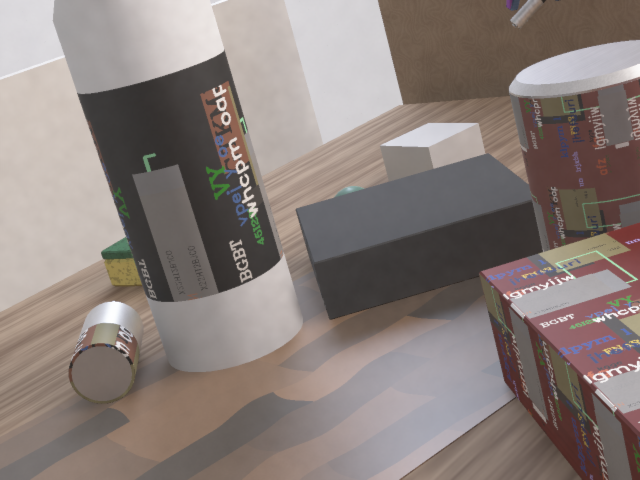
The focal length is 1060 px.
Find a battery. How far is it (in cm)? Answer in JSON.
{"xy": [107, 353], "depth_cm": 52.8}
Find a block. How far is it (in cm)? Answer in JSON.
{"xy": [431, 148], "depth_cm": 72.0}
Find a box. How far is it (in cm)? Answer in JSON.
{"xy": [418, 233], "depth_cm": 55.4}
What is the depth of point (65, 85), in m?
0.918
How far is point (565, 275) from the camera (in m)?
0.403
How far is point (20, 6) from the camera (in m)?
3.168
